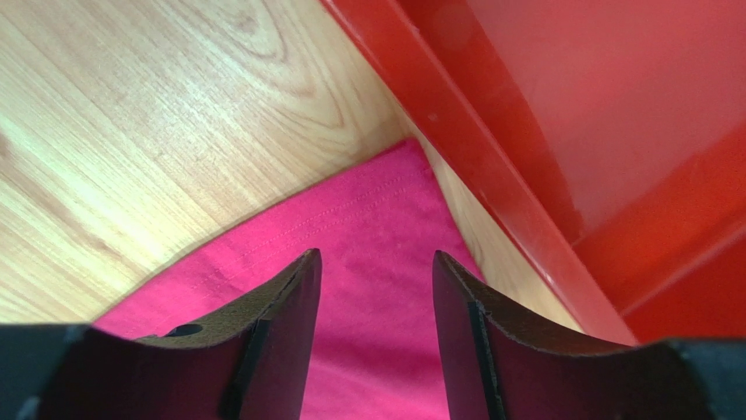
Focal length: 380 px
<question>Is the red tray near (573, 98) less than 0.08 m from where the fingers end? Write 1 for yes and 0 for no.</question>
<answer>0</answer>
